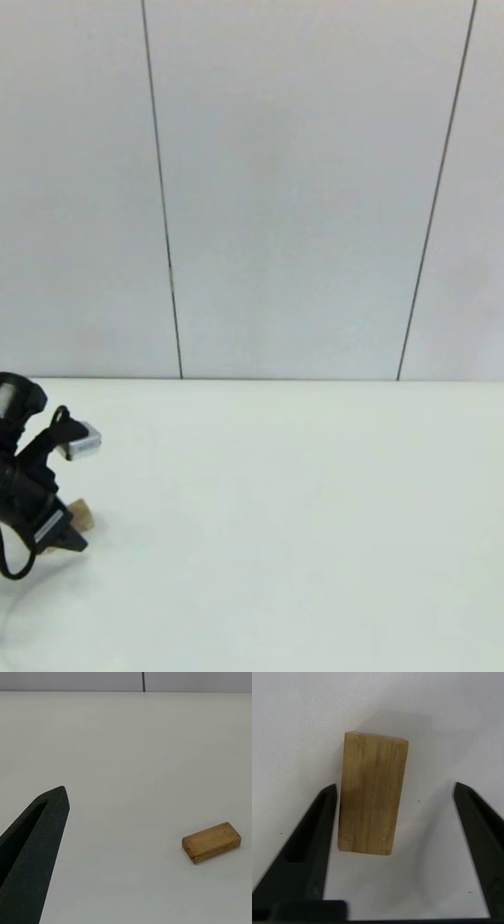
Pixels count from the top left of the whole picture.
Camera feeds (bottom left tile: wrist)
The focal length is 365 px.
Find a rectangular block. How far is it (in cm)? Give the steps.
Location: (212, 841)
Edge pixels: (185, 852), (236, 832)
Size in pixels = √((236 - 185)² + (852 - 832)²) = 55 px
True size ≈ 6.3 cm
Distance from the camera = focal length × true size / size in pixels = 365 × 6.3 / 55 = 41.8 cm
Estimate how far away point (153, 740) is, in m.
0.60
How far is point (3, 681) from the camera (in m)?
0.71
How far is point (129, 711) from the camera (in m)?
0.68
